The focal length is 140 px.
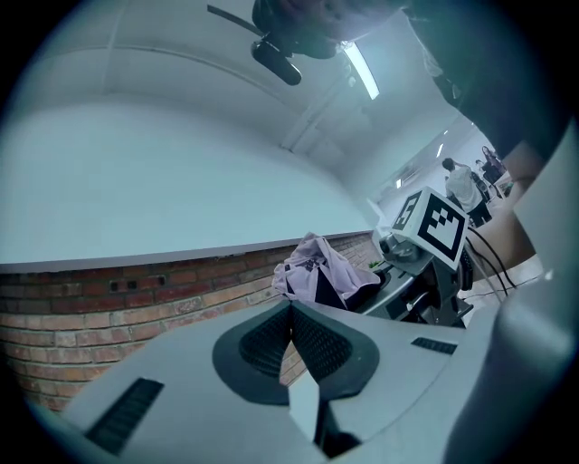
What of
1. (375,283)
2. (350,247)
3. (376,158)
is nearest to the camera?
(375,283)

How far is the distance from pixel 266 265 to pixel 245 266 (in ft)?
0.418

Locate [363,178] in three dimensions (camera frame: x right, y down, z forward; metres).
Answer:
(1.638, -1.242, 2.723)

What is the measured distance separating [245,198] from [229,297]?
0.528 metres

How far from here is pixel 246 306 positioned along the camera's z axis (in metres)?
0.562

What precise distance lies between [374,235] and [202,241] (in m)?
2.936

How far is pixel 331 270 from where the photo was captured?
0.139m

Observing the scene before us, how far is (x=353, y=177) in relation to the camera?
2845mm

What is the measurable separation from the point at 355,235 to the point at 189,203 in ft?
7.101

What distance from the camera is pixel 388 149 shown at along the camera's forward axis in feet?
7.635

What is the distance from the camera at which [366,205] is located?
8.746 feet

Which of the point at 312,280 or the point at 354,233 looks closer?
the point at 312,280

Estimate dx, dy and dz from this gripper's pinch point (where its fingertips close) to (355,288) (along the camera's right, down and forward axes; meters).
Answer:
(0.061, 0.005, 0.020)

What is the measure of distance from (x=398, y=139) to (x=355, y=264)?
2.972m

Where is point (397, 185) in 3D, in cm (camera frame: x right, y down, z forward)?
(470.9, -211.2, 489.2)

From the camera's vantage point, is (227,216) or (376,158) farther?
(376,158)

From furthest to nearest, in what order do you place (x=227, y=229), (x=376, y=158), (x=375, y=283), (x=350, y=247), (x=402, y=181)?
(x=402, y=181)
(x=376, y=158)
(x=350, y=247)
(x=227, y=229)
(x=375, y=283)

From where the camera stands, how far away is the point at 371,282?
0.129 meters

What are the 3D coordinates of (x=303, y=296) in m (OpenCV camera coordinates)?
(0.015, 0.071, 0.145)

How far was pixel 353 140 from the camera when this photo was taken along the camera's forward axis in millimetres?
2484

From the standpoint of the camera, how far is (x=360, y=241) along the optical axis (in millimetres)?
2048

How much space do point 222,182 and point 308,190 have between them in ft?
3.102

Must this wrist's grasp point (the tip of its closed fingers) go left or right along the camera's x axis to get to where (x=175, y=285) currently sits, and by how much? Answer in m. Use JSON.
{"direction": "left", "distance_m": 0.460}

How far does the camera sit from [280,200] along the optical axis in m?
0.963

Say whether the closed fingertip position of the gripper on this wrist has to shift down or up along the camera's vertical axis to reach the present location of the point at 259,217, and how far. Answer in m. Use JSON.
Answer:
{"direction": "up", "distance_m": 0.138}

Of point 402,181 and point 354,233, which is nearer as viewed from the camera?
point 354,233

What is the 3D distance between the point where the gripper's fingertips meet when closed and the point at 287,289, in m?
0.046
